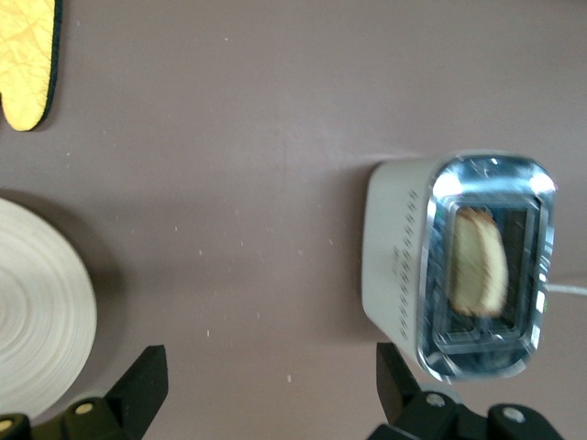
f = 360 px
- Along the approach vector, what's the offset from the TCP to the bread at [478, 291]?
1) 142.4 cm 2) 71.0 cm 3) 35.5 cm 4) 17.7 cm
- 4
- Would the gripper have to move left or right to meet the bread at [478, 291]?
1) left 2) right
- 2
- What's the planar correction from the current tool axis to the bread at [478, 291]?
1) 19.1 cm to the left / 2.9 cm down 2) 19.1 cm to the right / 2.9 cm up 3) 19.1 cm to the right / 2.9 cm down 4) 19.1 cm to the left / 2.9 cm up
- 3
